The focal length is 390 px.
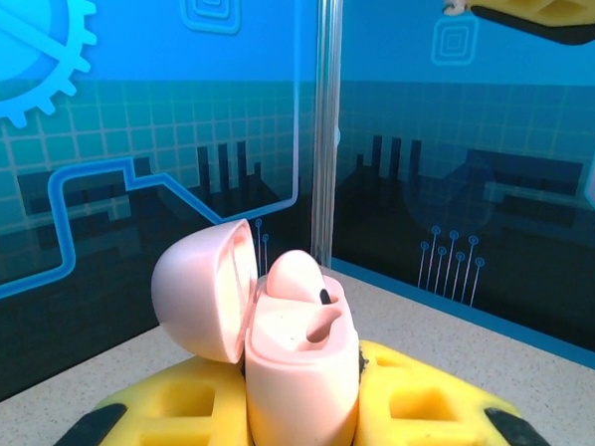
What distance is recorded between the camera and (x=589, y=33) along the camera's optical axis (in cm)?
11.6

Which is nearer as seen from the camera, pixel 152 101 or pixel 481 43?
pixel 152 101

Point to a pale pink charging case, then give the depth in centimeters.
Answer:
[294,377], 5.9 centimeters

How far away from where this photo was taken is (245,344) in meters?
0.066

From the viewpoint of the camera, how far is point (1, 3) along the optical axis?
1.400 feet

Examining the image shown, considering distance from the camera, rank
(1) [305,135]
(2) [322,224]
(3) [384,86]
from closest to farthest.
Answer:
(3) [384,86], (1) [305,135], (2) [322,224]

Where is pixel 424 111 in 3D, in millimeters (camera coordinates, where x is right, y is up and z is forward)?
(238, 208, 723)

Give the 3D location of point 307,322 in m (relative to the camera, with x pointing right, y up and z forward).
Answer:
(0.002, -0.019, 0.076)

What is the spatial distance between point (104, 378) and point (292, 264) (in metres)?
0.580

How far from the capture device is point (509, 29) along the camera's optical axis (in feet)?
1.965

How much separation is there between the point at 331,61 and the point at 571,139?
46.3 centimetres

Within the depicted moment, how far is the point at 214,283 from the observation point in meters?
0.061

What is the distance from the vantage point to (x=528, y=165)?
0.629 m

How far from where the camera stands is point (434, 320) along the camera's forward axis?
699 mm

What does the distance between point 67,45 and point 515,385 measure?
2.483 ft

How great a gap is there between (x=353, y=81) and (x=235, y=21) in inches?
10.77

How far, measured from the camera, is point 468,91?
2.178ft
